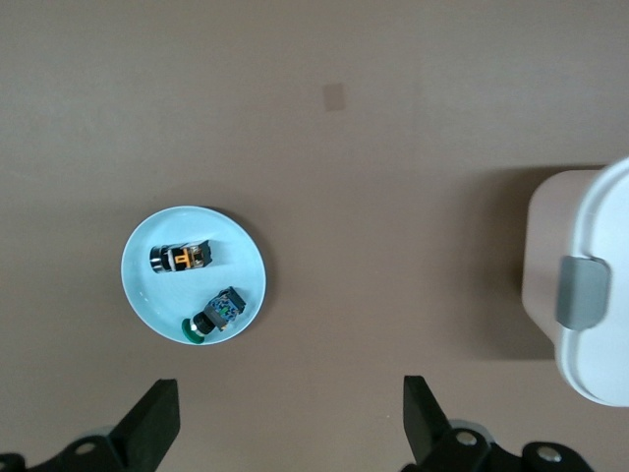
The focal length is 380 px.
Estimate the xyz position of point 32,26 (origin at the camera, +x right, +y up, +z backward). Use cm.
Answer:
(-33.1, 24.9, -44.1)

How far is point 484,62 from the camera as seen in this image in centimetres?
43.2

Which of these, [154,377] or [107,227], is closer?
[107,227]

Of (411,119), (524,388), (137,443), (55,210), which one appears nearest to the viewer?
(137,443)

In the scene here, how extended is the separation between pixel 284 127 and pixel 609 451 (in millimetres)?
637

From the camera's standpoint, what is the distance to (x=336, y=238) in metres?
0.485

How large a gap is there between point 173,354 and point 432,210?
0.402m

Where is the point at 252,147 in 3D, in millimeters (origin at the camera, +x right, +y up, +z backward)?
(-80, 113, -463)

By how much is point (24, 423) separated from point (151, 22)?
0.597m

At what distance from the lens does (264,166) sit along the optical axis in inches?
18.44

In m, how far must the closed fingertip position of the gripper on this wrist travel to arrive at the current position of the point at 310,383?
0.395

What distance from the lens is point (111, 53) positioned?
1.460 feet

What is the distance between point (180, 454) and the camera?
0.570 metres

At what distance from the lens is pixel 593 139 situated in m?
0.445

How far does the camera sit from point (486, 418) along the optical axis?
1.760 feet

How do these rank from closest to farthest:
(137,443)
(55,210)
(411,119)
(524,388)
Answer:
(137,443)
(411,119)
(55,210)
(524,388)

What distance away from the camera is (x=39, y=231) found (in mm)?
499

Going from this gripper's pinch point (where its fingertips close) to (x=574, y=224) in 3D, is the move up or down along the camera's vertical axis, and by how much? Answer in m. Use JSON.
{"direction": "up", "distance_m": 0.075}

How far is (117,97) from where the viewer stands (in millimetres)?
456

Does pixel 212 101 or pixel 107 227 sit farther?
pixel 107 227

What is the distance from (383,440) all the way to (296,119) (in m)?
0.461

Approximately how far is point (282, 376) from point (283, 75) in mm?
394

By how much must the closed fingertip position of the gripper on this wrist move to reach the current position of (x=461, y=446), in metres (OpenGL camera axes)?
(0.048, 0.008, 0.064)

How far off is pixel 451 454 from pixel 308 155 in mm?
401

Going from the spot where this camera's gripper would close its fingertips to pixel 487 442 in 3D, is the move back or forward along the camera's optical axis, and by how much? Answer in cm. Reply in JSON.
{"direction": "back", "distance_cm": 6.2}

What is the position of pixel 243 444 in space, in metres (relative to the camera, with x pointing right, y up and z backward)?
(-0.110, -0.304, -0.562)

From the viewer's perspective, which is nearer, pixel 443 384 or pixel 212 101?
pixel 212 101
